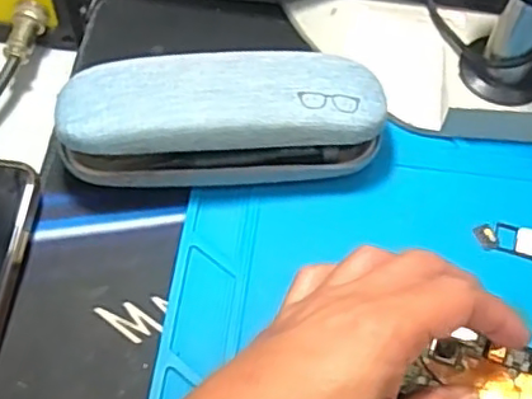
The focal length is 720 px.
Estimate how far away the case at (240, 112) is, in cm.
35.5
